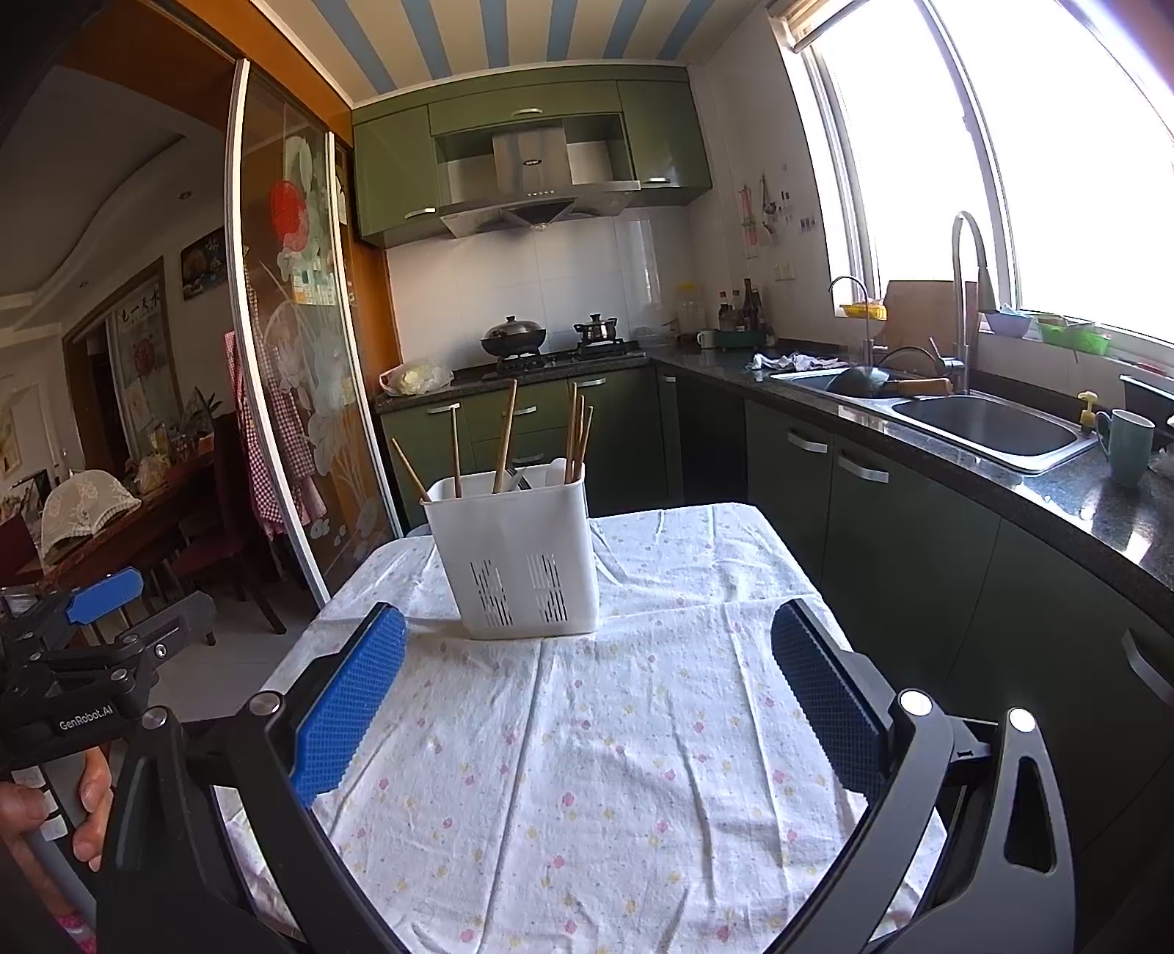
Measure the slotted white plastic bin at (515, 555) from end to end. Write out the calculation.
Actual size ≈ 13.9 cm
Endpoints: (441, 559), (590, 543)
Size in pixels = √((590 − 441)² + (559 − 543)²) = 150 px
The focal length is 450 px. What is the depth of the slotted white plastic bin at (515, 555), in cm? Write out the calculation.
Depth = focal length × actual size / size in pixels = 450 × 13.9 / 150 = 41.7 cm
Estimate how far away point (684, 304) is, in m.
2.382
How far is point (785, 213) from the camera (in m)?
1.481
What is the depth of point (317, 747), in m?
0.066
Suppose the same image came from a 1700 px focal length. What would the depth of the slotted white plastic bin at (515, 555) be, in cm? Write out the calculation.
Depth = focal length × actual size / size in pixels = 1700 × 13.9 / 150 = 157.5 cm
